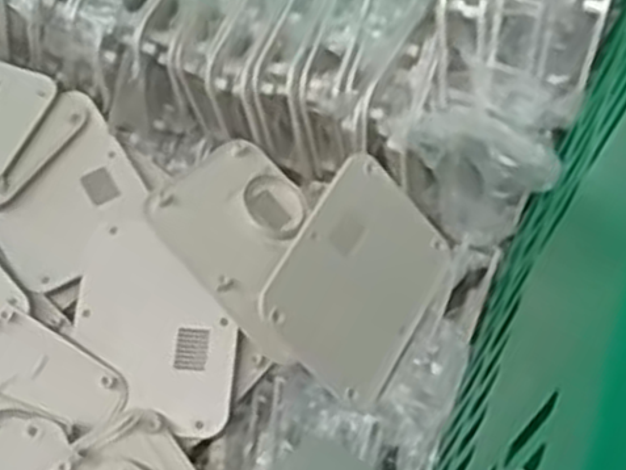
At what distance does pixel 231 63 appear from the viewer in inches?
24.49

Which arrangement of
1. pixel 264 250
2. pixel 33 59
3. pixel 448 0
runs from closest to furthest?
pixel 448 0 < pixel 264 250 < pixel 33 59

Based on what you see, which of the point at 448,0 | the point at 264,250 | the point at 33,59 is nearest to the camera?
the point at 448,0

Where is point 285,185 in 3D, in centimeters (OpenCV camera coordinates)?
(-1.7, -3.0, 62.8)

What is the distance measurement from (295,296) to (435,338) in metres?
0.09

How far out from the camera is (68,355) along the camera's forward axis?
0.57m

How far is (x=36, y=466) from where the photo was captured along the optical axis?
1.716 ft

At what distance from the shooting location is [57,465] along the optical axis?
20.59 inches

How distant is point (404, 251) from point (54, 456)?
0.24m

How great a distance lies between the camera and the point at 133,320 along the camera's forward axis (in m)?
0.59

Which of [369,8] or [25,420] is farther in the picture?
[369,8]

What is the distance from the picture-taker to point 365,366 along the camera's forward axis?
588mm

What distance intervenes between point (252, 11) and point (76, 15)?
0.11 metres

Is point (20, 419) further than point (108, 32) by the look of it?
No

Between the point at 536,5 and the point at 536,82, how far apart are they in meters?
0.05

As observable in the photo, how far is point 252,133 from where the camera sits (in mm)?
638

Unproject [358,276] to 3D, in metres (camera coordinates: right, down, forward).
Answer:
(0.025, 0.024, 0.598)

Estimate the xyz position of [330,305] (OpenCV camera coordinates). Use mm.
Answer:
(9, 39, 581)

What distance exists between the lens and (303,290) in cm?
57.2

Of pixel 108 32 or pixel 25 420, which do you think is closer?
pixel 25 420

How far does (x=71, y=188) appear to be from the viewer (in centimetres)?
63.4

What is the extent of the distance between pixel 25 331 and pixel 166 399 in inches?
3.46

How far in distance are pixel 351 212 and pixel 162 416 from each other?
159 mm
